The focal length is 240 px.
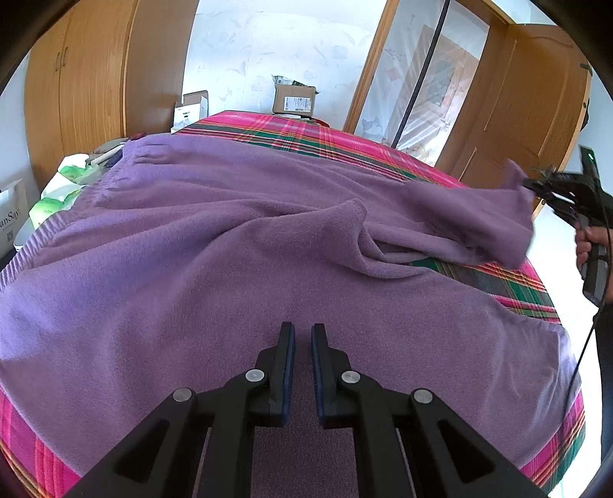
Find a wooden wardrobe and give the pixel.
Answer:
(95,77)

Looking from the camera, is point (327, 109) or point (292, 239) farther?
point (327, 109)

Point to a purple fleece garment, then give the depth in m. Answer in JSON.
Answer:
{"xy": [230, 238], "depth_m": 0.141}

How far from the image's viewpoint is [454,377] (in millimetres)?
126

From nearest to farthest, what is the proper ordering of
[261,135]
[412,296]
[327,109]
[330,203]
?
[412,296] → [330,203] → [261,135] → [327,109]

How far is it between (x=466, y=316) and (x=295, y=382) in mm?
151

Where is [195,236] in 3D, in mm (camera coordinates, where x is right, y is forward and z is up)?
(-67, 134, 20)

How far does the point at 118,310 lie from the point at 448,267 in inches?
11.46

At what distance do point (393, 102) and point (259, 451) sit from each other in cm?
178.6

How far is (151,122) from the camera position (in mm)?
747

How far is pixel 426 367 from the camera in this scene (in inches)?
5.06

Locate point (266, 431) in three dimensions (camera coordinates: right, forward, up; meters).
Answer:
(-0.018, 0.090, -0.076)

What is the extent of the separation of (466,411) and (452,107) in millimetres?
1955

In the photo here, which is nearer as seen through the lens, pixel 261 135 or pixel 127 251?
pixel 127 251

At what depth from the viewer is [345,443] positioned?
92mm

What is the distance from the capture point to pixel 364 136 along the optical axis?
1.434m

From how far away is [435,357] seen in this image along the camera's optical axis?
0.135 m

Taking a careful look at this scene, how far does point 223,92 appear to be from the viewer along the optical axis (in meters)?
0.958

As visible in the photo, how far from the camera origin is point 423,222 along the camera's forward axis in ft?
0.794
